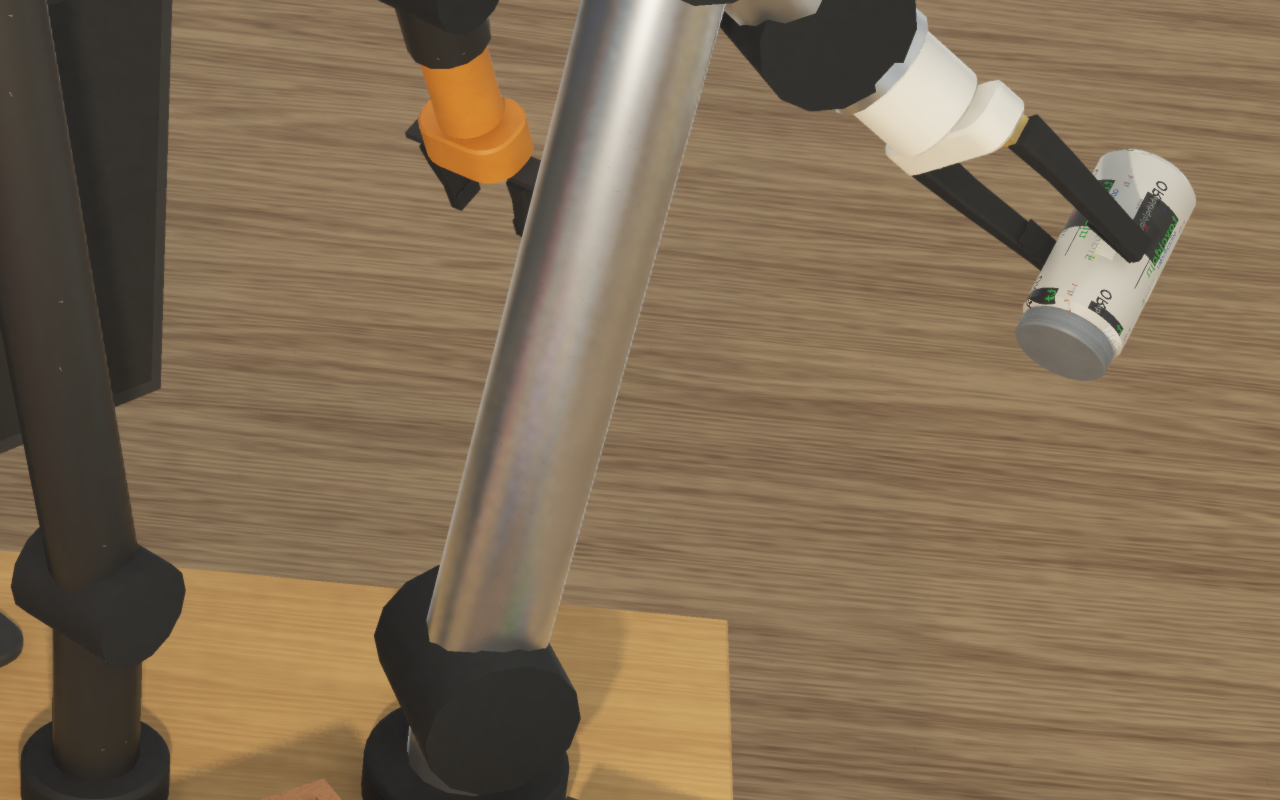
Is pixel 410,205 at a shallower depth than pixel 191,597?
No.
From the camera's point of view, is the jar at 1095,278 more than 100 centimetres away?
Yes.
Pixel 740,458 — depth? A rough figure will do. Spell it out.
Three hundred sixty-three centimetres.
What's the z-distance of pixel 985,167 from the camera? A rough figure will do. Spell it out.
Four hundred thirty-six centimetres.
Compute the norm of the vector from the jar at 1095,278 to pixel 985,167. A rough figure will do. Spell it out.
Two hundred fifty-five centimetres.
